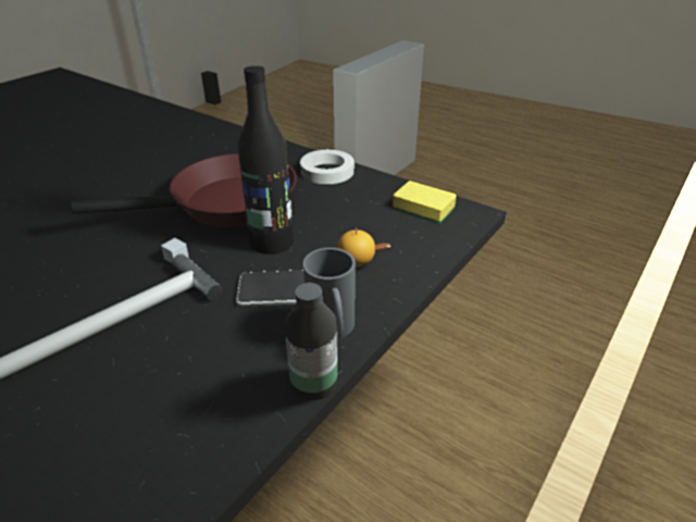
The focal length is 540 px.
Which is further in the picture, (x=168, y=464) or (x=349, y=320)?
(x=349, y=320)

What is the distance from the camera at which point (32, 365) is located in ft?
2.369

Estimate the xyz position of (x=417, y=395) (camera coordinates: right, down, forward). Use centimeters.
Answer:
(22.3, 43.3, 174.7)

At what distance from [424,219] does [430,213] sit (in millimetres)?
18

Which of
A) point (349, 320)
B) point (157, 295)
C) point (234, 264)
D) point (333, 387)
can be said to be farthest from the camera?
point (234, 264)

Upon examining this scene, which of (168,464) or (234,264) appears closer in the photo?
(168,464)

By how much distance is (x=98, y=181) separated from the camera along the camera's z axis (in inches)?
44.74

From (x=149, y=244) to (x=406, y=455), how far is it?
1003 mm

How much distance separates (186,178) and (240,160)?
11.33 inches

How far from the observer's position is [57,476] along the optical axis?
59.2 centimetres

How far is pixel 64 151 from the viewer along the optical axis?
125.1 cm

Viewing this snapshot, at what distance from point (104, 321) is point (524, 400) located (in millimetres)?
1372

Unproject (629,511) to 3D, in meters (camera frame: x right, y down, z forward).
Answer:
(0.745, 0.664, 1.435)

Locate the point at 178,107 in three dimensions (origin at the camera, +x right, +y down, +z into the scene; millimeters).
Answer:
(-460, -419, 1474)

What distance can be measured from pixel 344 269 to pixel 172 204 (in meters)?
0.413

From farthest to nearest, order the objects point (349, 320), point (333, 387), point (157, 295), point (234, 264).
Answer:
1. point (234, 264)
2. point (157, 295)
3. point (349, 320)
4. point (333, 387)

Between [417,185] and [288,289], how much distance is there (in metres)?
0.365

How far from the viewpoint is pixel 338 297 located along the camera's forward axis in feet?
2.266

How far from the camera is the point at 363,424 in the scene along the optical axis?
1.657m

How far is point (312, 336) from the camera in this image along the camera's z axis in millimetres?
612

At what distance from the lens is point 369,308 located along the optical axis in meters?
0.814

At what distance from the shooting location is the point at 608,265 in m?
2.299

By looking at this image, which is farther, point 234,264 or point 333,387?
point 234,264
